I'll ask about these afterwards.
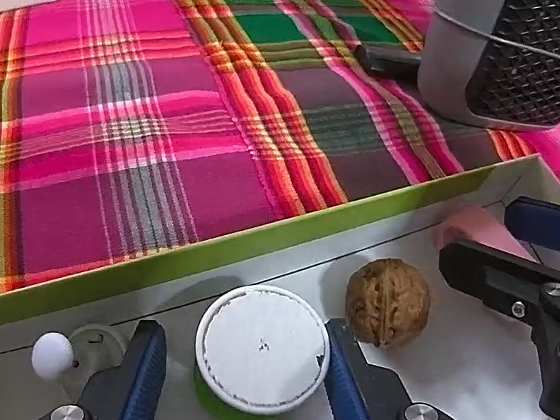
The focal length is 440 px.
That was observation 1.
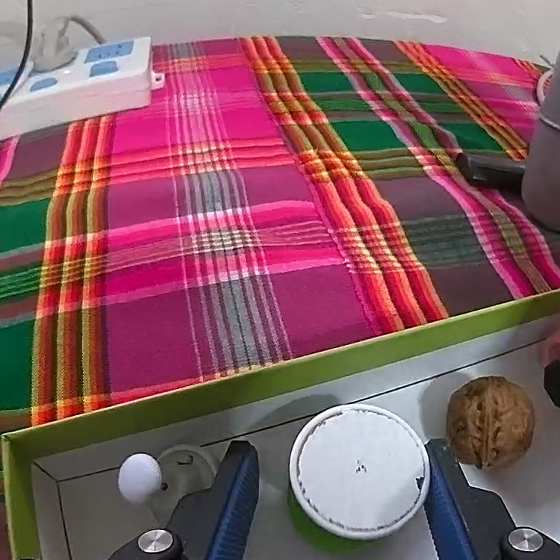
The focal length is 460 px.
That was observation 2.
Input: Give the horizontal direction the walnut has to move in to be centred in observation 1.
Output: Left
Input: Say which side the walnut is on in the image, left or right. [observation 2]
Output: Right
